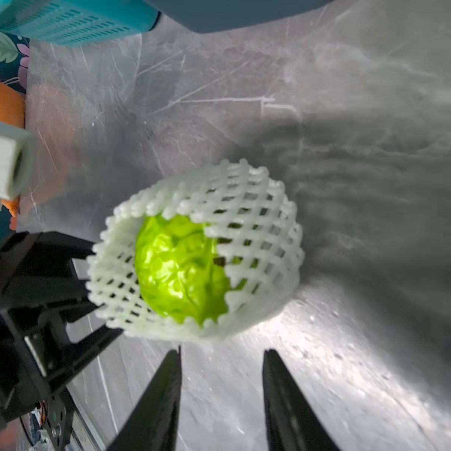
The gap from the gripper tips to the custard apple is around 3.6 cm.
